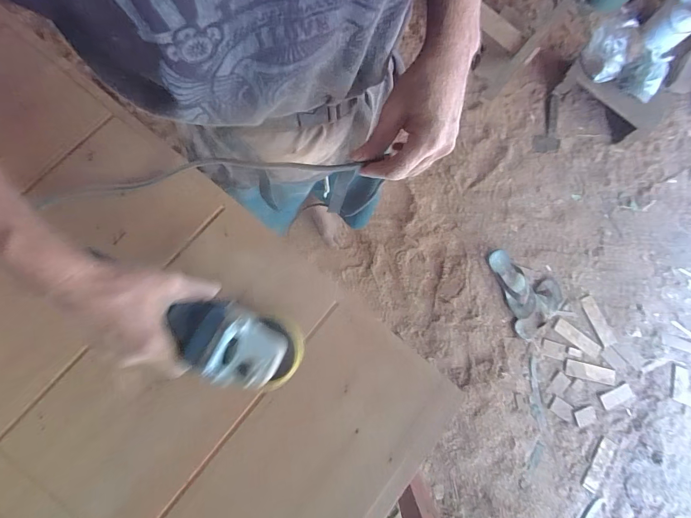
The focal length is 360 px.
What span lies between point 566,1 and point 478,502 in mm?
1904

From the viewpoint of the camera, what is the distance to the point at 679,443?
1168mm

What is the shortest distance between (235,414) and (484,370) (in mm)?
999

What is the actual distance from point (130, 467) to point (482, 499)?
1.08 metres

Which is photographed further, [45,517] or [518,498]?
[518,498]

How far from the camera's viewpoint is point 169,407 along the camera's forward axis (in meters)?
0.45

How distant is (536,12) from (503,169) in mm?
674

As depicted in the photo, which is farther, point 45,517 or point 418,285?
point 418,285

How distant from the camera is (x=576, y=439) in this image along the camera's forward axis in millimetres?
1176

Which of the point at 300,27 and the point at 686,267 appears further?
the point at 686,267

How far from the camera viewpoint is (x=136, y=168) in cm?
49.2

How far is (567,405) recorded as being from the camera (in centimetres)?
120.0

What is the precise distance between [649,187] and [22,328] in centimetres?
188.9

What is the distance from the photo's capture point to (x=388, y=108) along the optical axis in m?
0.35

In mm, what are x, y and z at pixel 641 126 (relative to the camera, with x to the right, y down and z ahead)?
(1160, -521, 1405)

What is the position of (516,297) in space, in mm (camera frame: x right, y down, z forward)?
(597, 133, 1248)

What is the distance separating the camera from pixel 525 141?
1405 millimetres

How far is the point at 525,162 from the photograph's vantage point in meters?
1.40

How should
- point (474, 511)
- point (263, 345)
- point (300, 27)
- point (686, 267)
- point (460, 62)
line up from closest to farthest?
1. point (300, 27)
2. point (460, 62)
3. point (263, 345)
4. point (474, 511)
5. point (686, 267)

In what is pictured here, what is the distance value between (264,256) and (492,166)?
1.19 meters

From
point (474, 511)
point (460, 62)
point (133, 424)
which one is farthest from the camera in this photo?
point (474, 511)

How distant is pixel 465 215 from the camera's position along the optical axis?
1343 millimetres

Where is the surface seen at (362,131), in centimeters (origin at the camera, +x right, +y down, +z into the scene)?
(2.1, -15.9, 45.0)
